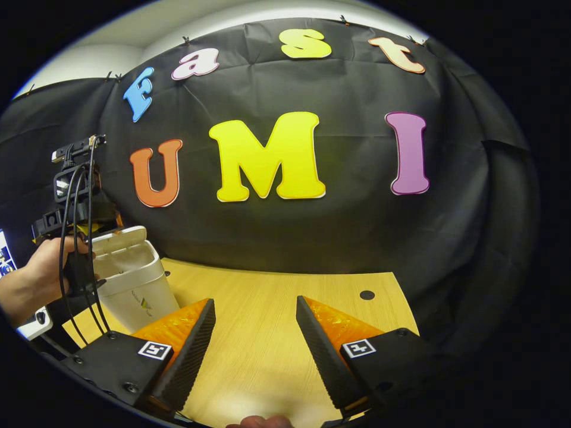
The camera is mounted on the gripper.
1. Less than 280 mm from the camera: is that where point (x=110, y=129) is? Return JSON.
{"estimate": false}
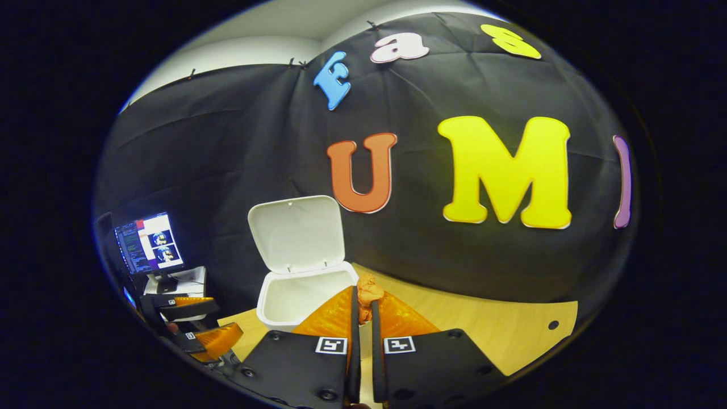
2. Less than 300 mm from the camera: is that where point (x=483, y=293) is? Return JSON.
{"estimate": false}
